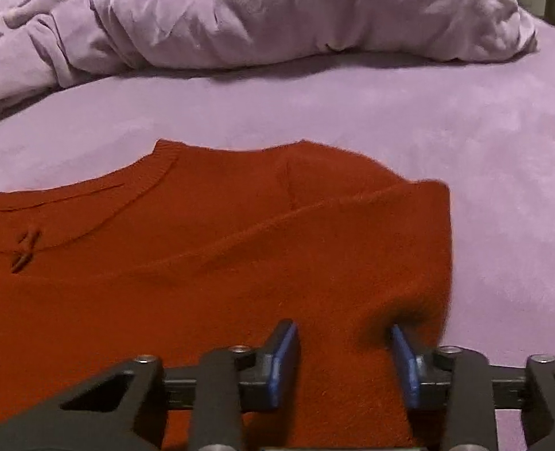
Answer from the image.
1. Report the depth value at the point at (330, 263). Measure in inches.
Around 6.5 inches.
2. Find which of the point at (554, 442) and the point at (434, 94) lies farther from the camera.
That's the point at (434, 94).
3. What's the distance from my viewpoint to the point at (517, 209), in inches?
8.4 inches.
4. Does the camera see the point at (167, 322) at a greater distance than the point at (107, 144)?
no
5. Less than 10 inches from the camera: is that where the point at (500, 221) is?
yes
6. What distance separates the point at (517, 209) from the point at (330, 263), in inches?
Somewhere around 4.9 inches.
